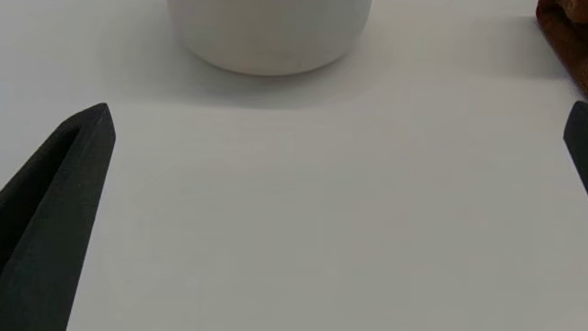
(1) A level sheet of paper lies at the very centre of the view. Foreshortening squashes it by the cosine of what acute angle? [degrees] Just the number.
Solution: 45
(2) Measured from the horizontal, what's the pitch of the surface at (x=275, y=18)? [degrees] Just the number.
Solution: 80
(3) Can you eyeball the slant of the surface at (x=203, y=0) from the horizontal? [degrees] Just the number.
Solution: 83
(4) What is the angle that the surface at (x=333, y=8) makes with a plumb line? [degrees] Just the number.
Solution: 9
